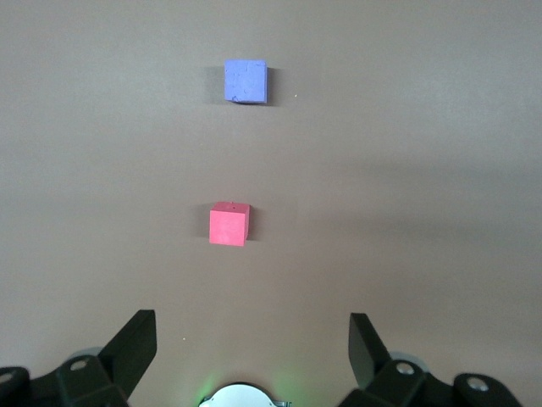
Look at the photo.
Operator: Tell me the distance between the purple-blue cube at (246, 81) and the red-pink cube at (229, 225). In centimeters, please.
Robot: Approximately 23.3 centimeters
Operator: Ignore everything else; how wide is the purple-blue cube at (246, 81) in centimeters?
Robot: Approximately 6.4 centimeters
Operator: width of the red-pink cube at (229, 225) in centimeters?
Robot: Approximately 6.8 centimeters
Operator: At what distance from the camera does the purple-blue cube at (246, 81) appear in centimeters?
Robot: Approximately 49.6 centimeters
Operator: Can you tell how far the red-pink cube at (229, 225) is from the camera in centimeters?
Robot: Approximately 56.1 centimeters
